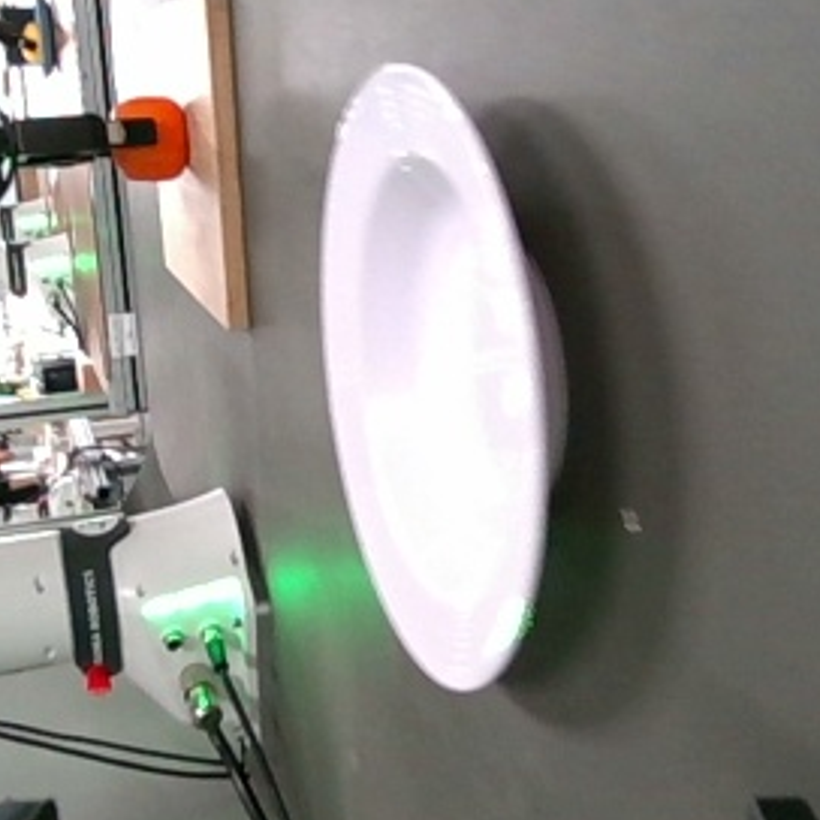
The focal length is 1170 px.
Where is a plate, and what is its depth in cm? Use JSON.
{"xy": [438, 330], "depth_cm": 45.2}
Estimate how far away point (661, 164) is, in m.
0.31
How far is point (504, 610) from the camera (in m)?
0.36
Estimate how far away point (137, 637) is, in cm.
93.2
